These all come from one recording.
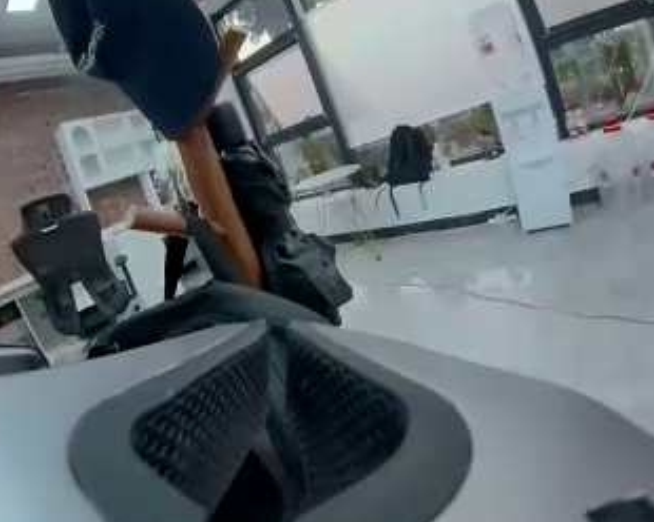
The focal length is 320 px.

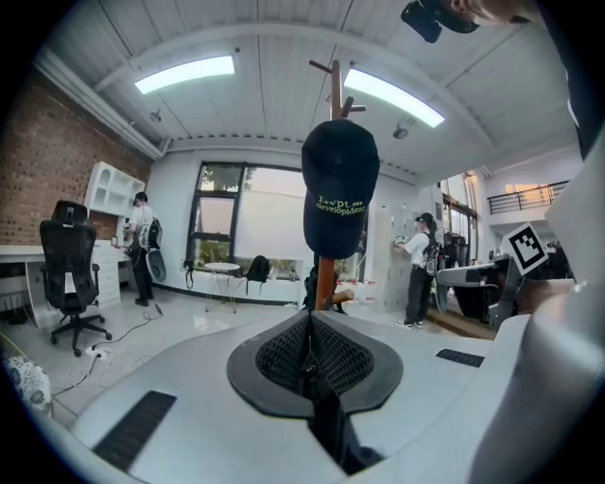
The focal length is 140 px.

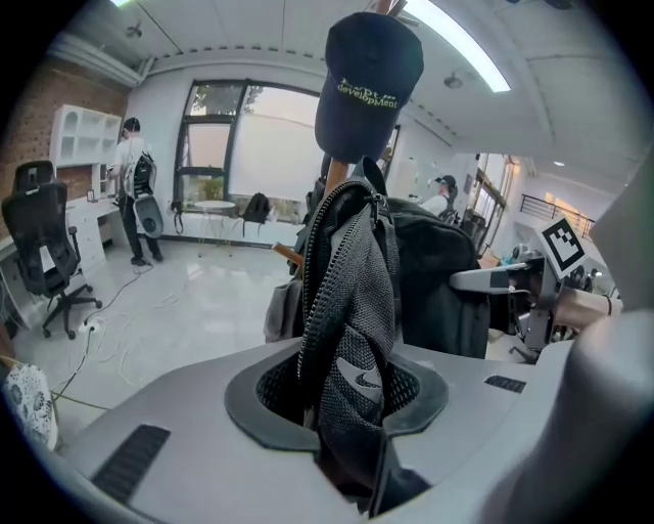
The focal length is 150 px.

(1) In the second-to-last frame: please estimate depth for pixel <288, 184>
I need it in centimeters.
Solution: 268
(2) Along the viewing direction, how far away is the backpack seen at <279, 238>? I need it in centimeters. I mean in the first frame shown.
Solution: 30
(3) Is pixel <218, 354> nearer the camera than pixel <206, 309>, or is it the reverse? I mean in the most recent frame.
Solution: pixel <218, 354>
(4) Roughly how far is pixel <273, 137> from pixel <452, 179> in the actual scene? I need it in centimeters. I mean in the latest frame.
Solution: 254
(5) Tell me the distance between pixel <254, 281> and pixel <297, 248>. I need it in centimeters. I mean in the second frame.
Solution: 94
